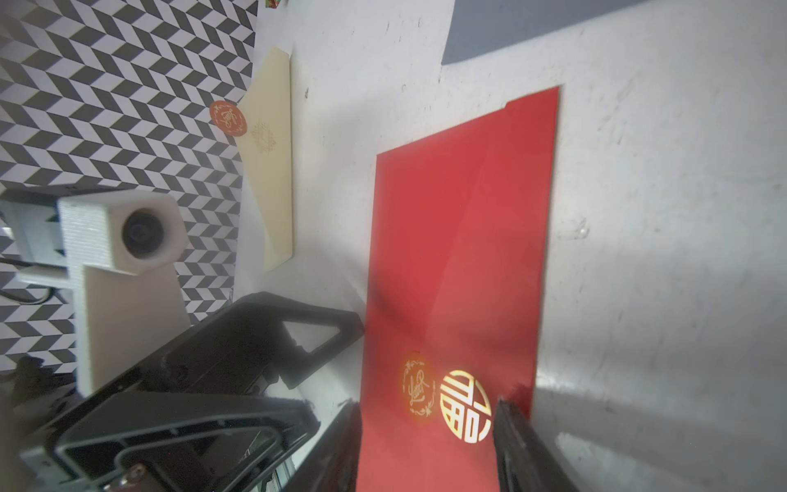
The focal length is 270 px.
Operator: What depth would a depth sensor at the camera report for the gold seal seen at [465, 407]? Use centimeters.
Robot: 11.1
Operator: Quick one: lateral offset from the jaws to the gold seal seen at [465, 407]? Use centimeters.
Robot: right by 2.1
